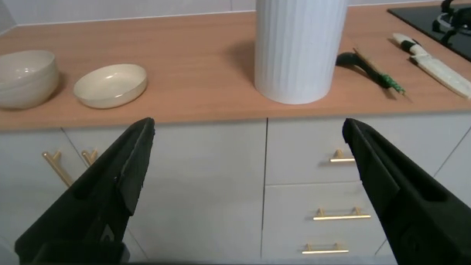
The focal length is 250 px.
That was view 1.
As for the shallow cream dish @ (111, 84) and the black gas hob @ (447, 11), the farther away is the black gas hob.
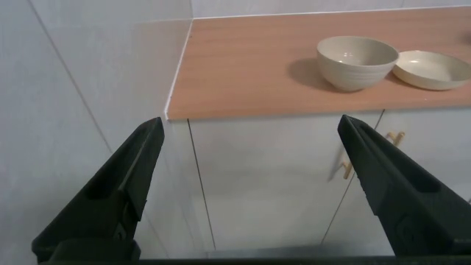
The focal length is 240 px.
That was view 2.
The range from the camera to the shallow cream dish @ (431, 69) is 50.4 centimeters.
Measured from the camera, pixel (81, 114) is 19.3 centimeters away.
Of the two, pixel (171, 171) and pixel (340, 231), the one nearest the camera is pixel (171, 171).
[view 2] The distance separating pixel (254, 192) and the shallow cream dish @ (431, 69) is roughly 47.7 centimeters.
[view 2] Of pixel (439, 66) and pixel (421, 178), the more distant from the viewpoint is pixel (439, 66).
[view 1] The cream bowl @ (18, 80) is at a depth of 40.7 centimeters.
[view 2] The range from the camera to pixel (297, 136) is 48.3 centimeters.
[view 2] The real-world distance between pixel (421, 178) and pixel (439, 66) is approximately 58.4 centimeters.
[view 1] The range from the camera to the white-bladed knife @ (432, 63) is 49.4 centimeters.
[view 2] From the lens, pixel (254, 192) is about 61.1 centimeters away.
